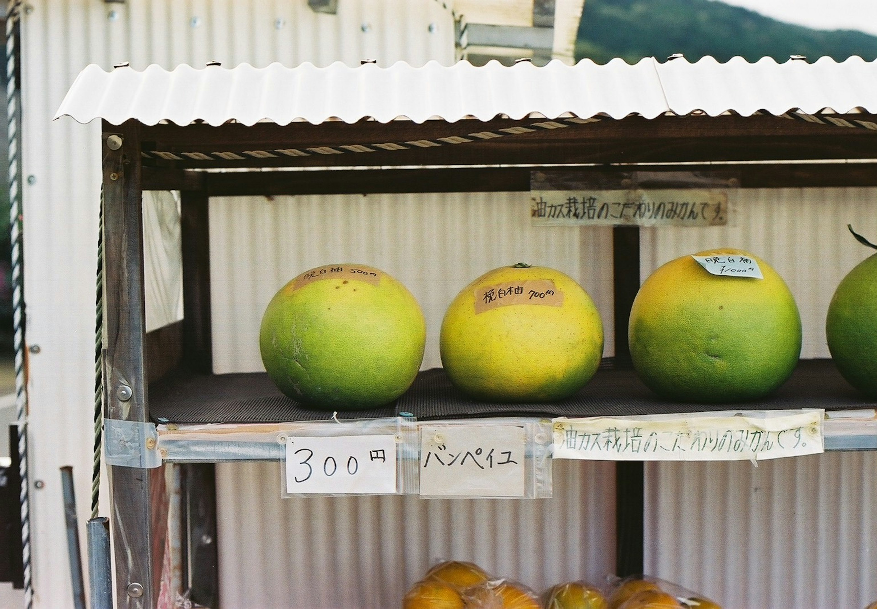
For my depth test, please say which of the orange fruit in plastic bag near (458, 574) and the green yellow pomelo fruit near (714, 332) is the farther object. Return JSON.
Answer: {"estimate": "orange fruit in plastic bag"}
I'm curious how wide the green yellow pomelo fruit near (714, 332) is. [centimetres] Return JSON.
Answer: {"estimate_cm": 17.0}
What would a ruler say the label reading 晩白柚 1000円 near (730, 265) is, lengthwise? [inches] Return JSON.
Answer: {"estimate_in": 2.8}
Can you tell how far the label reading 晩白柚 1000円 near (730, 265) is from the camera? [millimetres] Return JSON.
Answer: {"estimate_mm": 1168}
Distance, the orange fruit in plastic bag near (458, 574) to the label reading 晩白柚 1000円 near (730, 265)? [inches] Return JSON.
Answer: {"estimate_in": 20.1}
